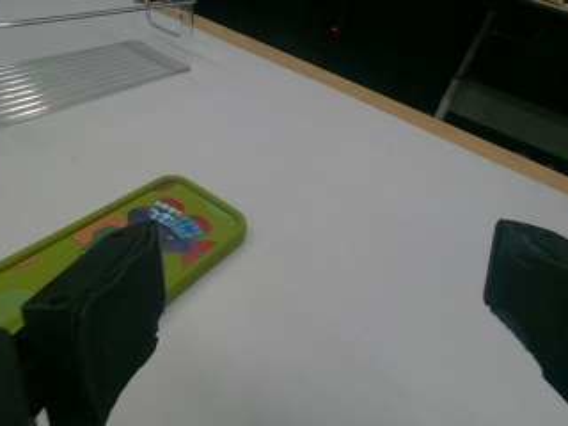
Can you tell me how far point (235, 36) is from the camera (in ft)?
1.898

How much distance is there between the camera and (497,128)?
1568 millimetres

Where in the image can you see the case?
[75,258]

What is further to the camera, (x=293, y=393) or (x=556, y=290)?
(x=293, y=393)

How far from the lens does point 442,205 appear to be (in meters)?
0.333

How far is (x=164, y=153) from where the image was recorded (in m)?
0.312

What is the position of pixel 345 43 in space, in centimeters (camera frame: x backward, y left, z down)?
(-180.8, -28.9, -79.9)

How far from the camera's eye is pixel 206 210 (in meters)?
0.255

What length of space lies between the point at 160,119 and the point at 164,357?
0.229m

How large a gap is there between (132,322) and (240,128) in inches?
12.20

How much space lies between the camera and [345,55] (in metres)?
1.822

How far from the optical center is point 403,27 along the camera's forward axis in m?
1.566

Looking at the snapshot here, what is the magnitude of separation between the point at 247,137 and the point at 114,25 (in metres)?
0.157

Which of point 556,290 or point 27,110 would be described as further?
point 27,110

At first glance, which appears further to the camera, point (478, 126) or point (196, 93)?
point (478, 126)

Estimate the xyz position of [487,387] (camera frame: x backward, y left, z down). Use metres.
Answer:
(-0.209, -0.112, 0.096)

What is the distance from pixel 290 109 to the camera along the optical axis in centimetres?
41.3

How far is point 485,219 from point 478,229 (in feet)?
0.067

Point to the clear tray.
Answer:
[31,80]
